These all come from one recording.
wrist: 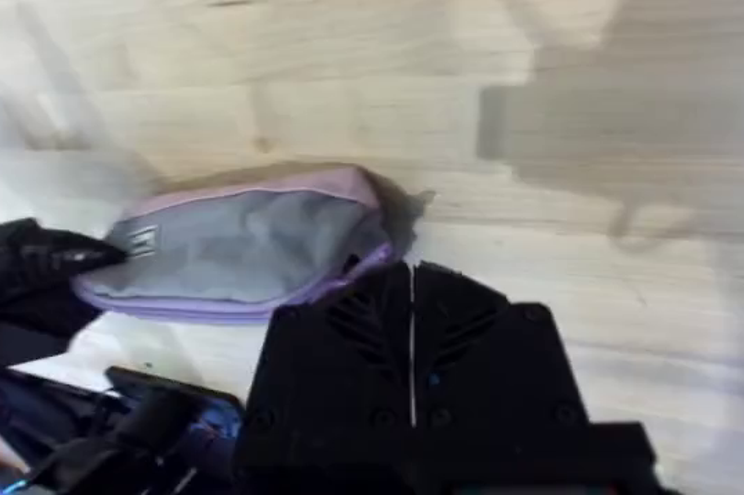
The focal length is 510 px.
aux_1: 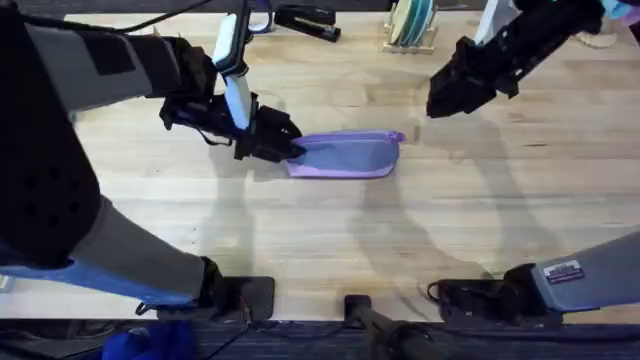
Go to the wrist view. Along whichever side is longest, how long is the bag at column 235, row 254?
End to end, the bag at column 235, row 254 spans about 223 millimeters.

